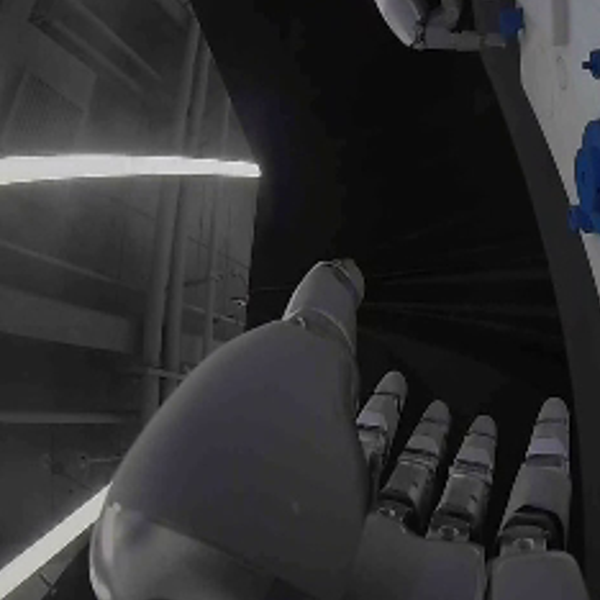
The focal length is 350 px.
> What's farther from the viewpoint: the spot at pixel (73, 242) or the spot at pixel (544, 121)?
the spot at pixel (73, 242)
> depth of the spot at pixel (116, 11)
about 2.202 m
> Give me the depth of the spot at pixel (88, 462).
about 2.074 m
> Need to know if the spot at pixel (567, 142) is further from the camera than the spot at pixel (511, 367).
no
